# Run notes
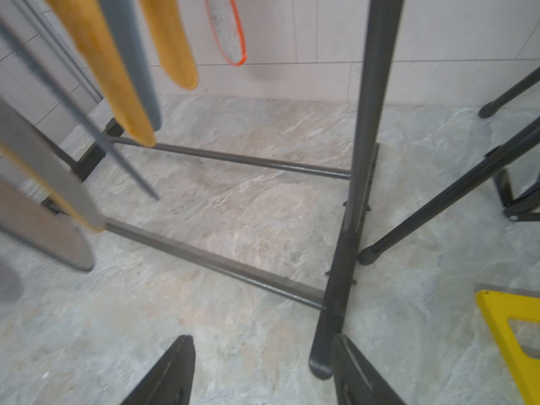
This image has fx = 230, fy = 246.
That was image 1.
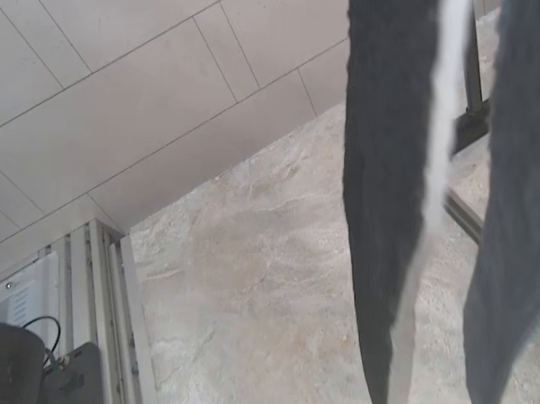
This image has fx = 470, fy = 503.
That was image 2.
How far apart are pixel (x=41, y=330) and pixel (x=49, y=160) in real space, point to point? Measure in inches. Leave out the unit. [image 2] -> 8.1
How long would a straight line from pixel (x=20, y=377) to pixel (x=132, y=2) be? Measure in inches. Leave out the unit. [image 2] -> 16.0
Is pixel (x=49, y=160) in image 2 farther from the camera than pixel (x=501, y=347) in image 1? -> Yes.
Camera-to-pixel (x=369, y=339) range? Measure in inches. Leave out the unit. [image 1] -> 10.0
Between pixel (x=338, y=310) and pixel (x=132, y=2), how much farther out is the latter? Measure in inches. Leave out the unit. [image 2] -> 5.9
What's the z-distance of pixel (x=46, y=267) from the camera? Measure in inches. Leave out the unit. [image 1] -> 15.6
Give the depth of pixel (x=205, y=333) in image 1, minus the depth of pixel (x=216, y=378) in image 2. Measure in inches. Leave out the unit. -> -7.0
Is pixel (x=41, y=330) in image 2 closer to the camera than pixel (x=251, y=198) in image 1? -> No.
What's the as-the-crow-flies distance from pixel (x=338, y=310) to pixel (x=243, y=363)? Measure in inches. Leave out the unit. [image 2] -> 4.1
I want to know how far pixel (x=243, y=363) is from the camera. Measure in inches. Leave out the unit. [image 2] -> 18.1
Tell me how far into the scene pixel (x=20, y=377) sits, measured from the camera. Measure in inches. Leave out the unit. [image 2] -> 15.8
